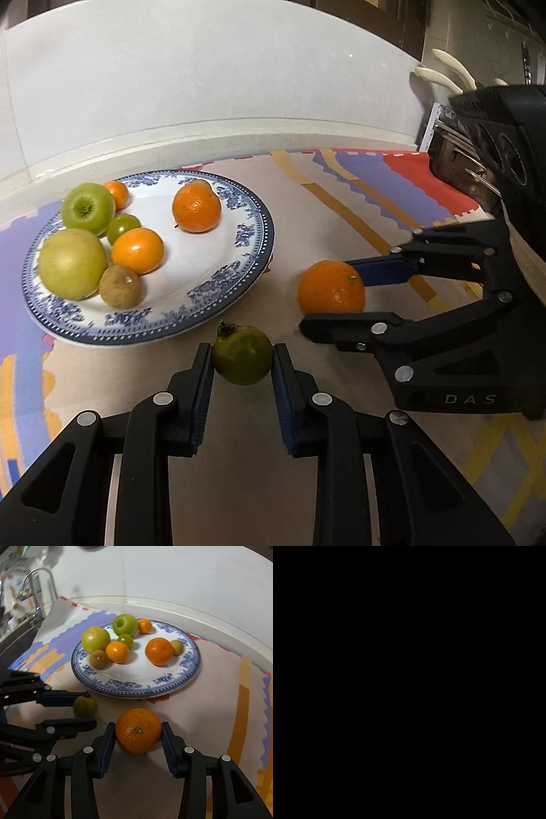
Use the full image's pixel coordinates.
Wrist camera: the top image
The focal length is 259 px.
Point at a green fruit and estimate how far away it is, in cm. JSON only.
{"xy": [241, 358], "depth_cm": 10.8}
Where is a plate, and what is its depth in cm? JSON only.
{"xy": [253, 236], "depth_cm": 19.6}
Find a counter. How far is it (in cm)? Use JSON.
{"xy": [329, 236], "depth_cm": 22.3}
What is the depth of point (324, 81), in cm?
27.4
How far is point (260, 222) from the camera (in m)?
0.207
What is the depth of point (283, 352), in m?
0.110
